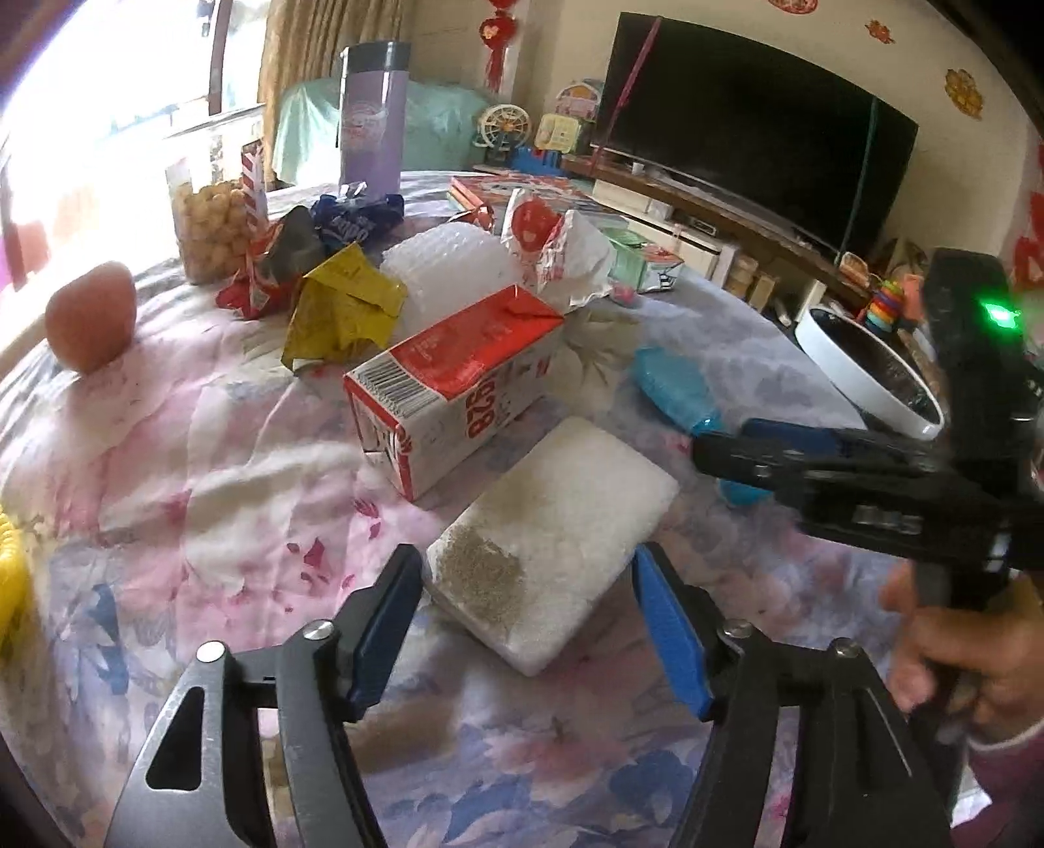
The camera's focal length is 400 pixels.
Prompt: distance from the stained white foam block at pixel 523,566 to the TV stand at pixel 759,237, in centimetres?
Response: 145.2 centimetres.

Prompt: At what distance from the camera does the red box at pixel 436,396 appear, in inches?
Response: 5.0 inches.

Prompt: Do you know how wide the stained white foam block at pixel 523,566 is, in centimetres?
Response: 4.7 centimetres.

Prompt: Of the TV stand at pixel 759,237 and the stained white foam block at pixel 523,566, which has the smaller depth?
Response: The stained white foam block.

